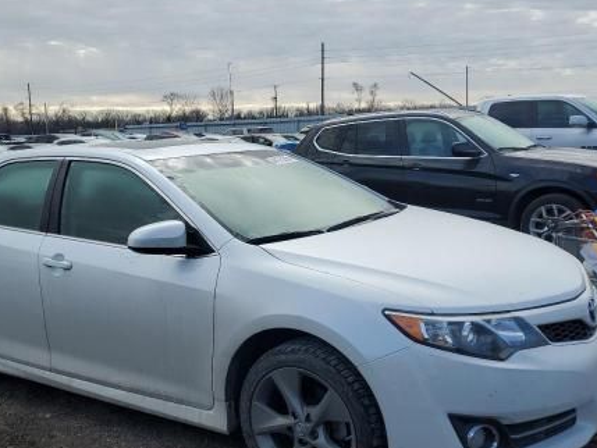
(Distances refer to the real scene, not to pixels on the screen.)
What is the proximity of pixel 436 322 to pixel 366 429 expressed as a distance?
51cm

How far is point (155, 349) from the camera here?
145 inches

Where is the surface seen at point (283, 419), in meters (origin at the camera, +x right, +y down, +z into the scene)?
(-0.07, 0.85, 3.35)

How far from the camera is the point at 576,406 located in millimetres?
3128

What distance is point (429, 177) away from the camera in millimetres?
8842

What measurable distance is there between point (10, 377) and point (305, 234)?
249cm

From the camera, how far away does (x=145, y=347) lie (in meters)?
3.73

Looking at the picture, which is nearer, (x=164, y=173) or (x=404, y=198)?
(x=164, y=173)

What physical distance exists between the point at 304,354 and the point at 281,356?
0.12 meters

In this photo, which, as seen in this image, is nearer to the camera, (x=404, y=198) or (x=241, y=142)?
(x=241, y=142)

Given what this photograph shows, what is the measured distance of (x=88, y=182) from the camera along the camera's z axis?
13.8 ft

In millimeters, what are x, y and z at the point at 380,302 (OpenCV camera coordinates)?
(325, 311, 3066)

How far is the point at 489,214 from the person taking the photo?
8.52 m

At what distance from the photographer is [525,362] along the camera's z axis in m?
2.99

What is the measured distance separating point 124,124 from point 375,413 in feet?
246

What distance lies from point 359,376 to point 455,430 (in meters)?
0.42

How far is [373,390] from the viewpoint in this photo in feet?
9.95

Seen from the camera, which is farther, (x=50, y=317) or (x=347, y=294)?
(x=50, y=317)

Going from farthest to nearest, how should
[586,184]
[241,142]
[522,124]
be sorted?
[522,124] → [586,184] → [241,142]

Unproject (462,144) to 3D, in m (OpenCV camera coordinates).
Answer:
(1.82, -0.89, 8.60)

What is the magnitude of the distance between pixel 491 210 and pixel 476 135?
0.89 metres

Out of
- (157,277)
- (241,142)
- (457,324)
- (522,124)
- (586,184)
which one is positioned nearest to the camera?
(457,324)

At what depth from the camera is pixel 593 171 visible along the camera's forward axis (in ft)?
26.2
